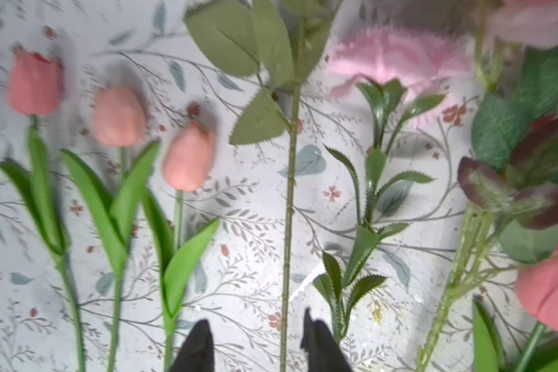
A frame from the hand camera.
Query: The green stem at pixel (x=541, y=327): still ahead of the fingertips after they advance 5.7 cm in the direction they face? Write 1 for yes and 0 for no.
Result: 1
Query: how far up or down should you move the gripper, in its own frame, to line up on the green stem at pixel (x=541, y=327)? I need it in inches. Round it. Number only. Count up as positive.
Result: -4
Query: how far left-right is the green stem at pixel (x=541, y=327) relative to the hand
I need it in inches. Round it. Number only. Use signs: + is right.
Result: 6
